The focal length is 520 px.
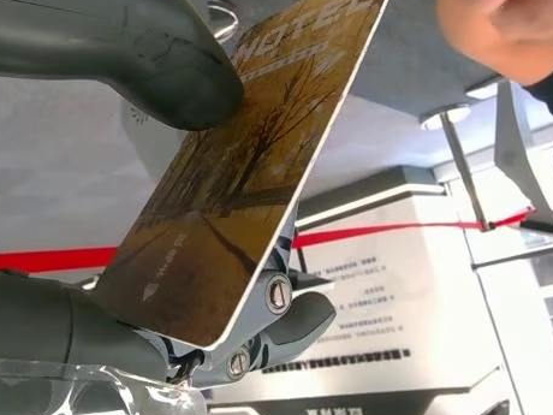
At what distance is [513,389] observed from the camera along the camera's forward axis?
5.292 m

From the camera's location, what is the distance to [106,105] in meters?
2.296

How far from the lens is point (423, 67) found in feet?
9.612

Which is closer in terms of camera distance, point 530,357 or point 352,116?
point 352,116

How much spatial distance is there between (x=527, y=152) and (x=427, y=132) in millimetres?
1161

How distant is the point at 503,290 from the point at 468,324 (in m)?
0.673

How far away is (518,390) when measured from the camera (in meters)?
5.257

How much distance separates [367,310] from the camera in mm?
5177

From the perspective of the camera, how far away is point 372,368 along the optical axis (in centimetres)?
508.7

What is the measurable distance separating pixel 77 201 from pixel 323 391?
316.3cm

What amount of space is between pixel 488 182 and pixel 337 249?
1.613 m

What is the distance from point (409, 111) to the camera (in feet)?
11.968

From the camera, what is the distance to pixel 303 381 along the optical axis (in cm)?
540.9

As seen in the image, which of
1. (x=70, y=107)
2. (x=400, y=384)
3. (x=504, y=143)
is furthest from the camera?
(x=400, y=384)

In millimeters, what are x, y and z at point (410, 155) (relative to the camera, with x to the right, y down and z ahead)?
(1223, -484, 4928)

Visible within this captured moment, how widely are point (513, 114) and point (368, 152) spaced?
52.63 inches

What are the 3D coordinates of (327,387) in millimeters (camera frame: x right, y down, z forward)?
(487, 1778, 5267)

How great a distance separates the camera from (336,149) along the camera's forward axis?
13.456ft

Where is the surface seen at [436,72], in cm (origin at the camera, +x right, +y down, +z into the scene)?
(91.7, -78.1, 306.6)

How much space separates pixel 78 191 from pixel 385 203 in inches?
120.89

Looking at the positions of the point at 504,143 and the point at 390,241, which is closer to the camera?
the point at 504,143

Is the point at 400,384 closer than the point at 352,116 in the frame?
No

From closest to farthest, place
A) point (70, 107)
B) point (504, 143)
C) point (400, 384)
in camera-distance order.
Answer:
point (70, 107) < point (504, 143) < point (400, 384)
